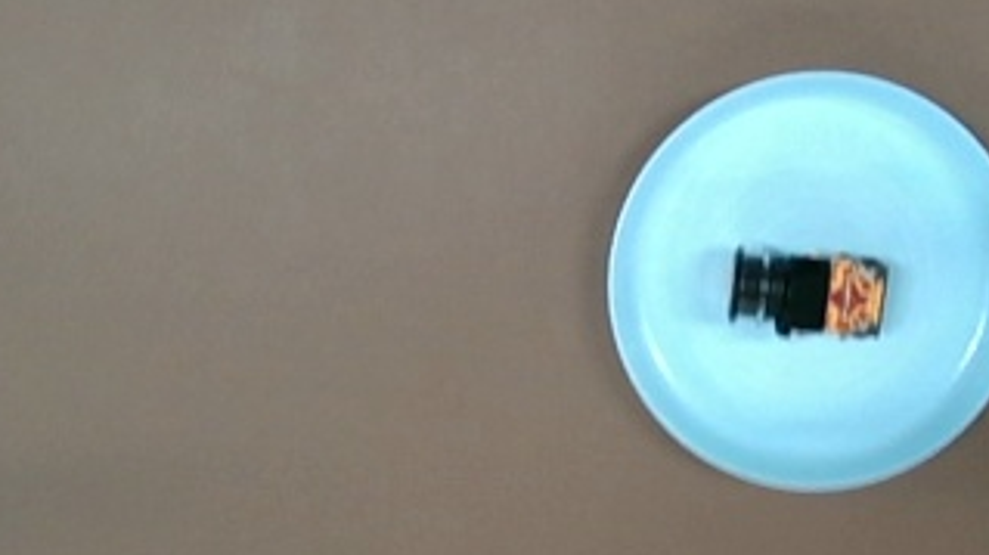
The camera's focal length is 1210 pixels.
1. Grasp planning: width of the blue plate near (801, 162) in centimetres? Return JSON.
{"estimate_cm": 18.6}
